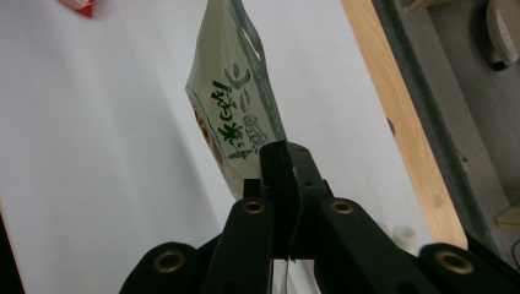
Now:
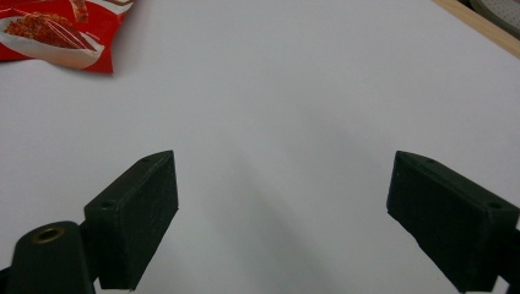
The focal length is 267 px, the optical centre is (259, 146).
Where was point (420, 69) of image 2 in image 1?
[301, 75]
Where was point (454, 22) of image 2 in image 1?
[354, 47]
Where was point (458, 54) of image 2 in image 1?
[337, 72]
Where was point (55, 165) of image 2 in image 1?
[47, 68]
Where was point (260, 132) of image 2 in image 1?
[172, 85]
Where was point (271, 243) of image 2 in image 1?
[153, 144]
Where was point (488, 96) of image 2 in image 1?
[334, 107]
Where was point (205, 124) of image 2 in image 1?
[140, 69]
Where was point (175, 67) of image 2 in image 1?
[134, 24]
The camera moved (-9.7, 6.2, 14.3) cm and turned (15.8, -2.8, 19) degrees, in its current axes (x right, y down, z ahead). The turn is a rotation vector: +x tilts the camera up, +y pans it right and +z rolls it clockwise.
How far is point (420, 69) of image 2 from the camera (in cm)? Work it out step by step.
Match in image 1: (301, 75)
Lens distortion: small
With the camera's turn undone = (301, 75) rotated by (-15.8, 2.8, -19) degrees = (300, 137)
Parallax in x = 300 - 420 = -120 px
Pixels from centre = 300 - 259 = 41 px
Depth = (focal length · move right - pixels from centre · move ahead) / parallax = (267 · (-9.7) - 41 · 14.3) / (-120) = (-2589.9 - 586.3) / (-120) = -3176.2 / (-120) = 26.5 cm
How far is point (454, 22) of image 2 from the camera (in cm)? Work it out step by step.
Match in image 1: (354, 47)
Lens distortion: small
With the camera's turn undone = (354, 47) rotated by (-15.8, 2.8, -19) degrees = (337, 97)
Parallax in x = 337 - 454 = -117 px
Pixels from centre = 337 - 259 = 78 px
Depth = (focal length · move right - pixels from centre · move ahead) / parallax = (267 · (-9.7) - 78 · 14.3) / (-117) = (-2589.9 - 1115.4) / (-117) = -3705.3 / (-117) = 31.7 cm
